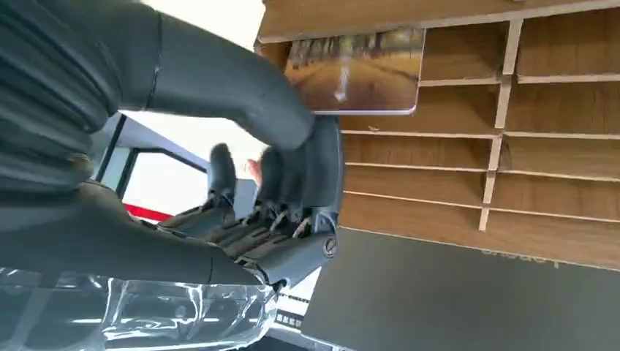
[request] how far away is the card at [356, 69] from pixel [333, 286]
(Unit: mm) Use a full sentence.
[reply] The 3D distance between pixel [333, 286] and the card at [356, 69] comes to 233 millimetres.
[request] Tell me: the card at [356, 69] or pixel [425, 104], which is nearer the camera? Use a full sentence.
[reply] When the card at [356, 69] and pixel [425, 104] are compared by distance to the camera, the closer is the card at [356, 69].
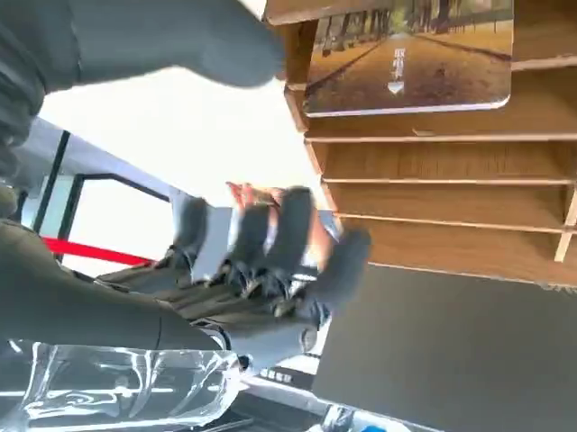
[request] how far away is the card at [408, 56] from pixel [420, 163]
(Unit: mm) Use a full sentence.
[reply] The 3D distance between pixel [420, 163] and the card at [408, 56] comes to 70 millimetres.
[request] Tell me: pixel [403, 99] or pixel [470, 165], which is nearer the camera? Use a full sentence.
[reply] When pixel [403, 99] and pixel [470, 165] are compared by distance to the camera, the closer is pixel [403, 99].
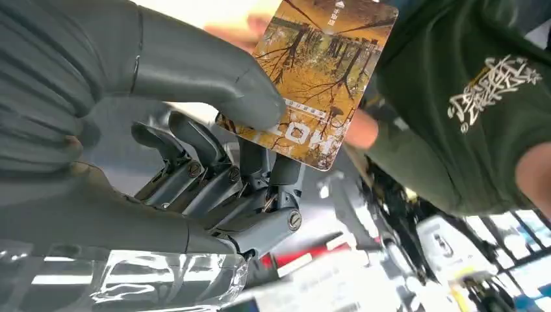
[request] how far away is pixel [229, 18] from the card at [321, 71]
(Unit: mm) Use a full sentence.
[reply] The 3D distance between the card at [321, 71] and pixel [229, 18] comes to 331 millimetres.
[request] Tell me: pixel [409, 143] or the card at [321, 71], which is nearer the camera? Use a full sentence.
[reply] When pixel [409, 143] and the card at [321, 71] are compared by distance to the camera, the closer is the card at [321, 71].
